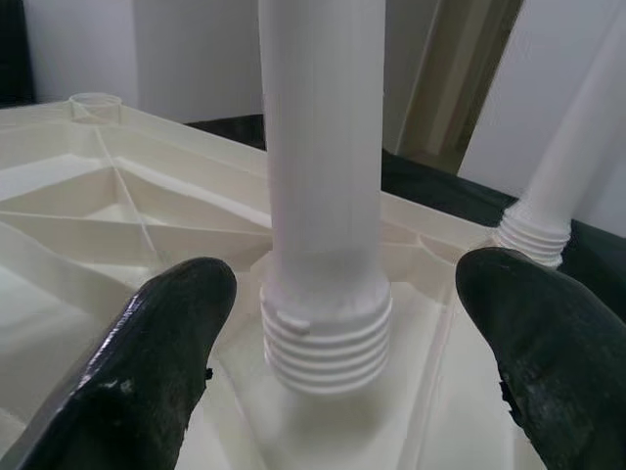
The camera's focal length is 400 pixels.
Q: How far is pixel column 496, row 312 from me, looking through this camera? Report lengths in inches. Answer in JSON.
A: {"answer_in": 3.2}
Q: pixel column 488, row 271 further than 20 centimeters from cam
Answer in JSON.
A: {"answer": false}
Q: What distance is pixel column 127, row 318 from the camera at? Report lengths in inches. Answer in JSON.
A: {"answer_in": 2.7}
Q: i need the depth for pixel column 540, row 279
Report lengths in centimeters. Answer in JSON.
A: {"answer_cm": 7.7}
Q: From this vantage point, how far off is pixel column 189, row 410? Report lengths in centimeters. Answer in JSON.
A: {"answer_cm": 7.4}
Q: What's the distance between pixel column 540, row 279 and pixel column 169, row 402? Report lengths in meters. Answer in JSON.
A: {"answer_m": 0.072}
